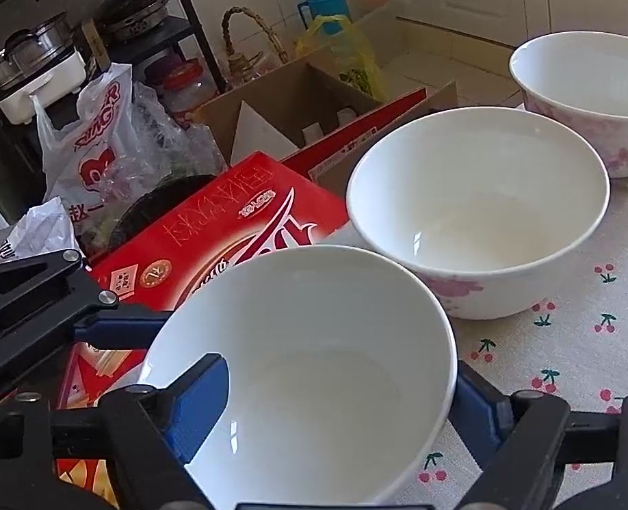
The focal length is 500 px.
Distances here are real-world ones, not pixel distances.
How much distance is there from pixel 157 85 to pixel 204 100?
0.185 m

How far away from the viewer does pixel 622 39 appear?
258 mm

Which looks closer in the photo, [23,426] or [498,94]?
[23,426]

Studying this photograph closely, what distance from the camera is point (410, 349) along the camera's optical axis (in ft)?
0.490

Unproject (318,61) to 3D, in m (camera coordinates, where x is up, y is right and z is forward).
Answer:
(0.391, 0.007, 0.978)

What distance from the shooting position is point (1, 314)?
16.3cm

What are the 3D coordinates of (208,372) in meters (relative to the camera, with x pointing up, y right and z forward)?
(-0.029, -0.026, 0.124)

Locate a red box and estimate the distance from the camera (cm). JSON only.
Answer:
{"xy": [223, 239], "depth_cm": 54.4}

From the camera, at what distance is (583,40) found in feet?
0.886

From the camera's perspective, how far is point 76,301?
0.180 metres

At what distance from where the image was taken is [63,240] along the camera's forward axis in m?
0.671

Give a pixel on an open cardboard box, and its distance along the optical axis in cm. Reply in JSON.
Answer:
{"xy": [298, 109], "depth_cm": 103.5}

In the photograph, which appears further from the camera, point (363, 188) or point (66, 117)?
point (66, 117)

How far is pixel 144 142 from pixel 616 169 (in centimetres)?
97.8

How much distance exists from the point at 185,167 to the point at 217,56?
72.2cm

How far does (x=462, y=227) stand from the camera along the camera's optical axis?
0.255m

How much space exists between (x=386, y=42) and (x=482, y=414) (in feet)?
5.548

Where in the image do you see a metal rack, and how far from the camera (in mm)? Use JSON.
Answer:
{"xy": [154, 40], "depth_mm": 1229}

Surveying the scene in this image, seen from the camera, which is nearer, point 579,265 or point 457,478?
point 457,478

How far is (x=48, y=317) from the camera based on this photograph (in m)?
0.171
